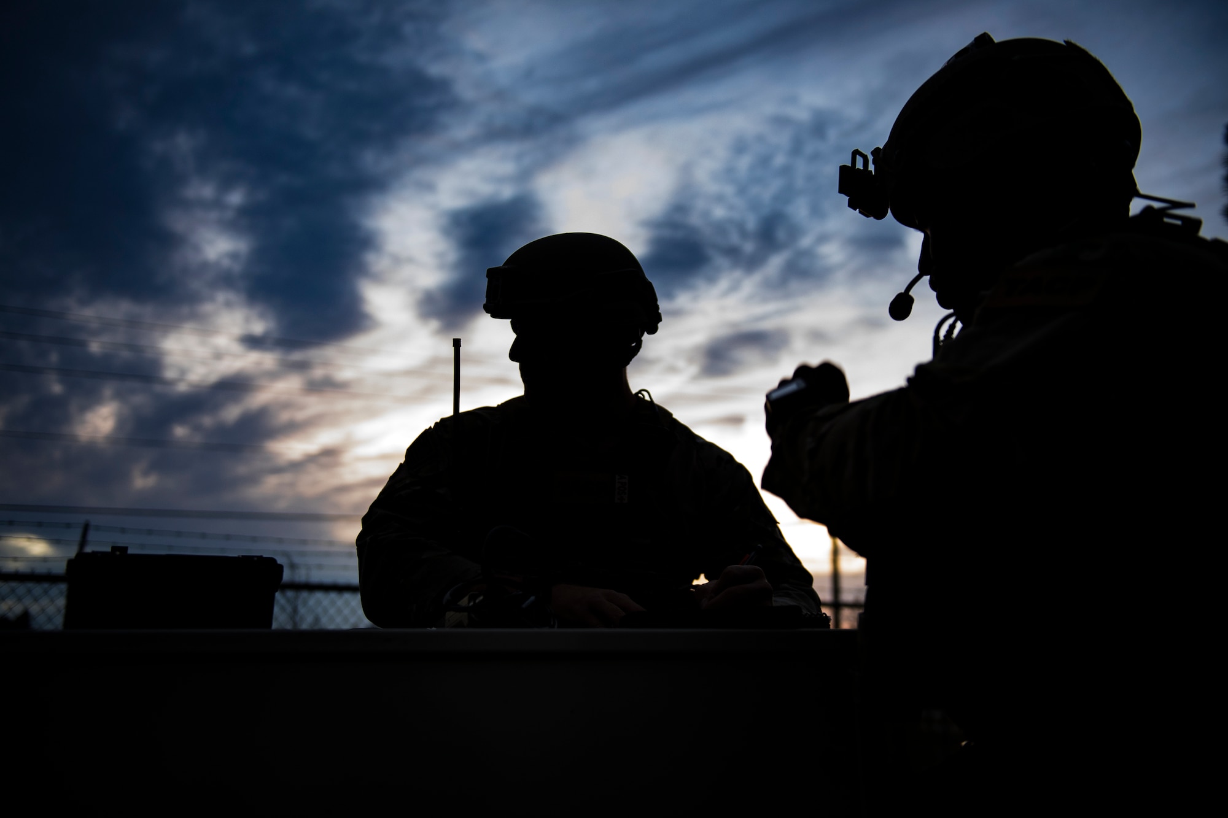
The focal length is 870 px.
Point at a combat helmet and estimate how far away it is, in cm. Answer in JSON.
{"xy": [1001, 137], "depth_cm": 100.5}
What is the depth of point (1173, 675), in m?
0.74
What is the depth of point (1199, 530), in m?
0.75
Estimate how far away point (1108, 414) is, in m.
0.76
